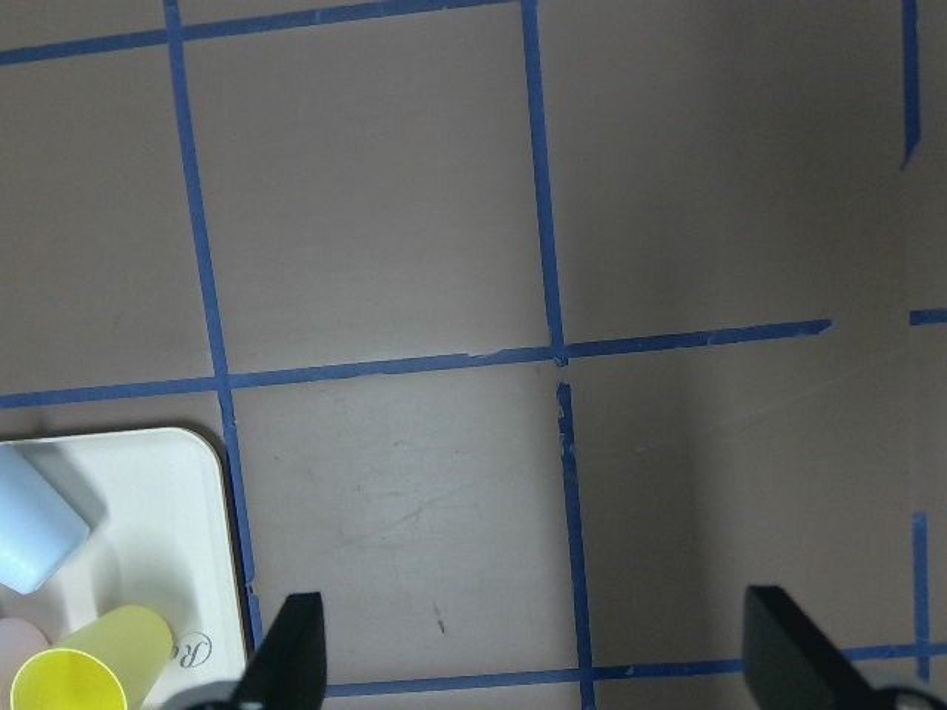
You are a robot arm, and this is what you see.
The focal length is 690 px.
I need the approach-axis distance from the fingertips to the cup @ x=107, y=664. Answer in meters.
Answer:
0.254m ahead.
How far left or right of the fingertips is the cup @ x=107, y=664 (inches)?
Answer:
Estimate: 9.8in left.
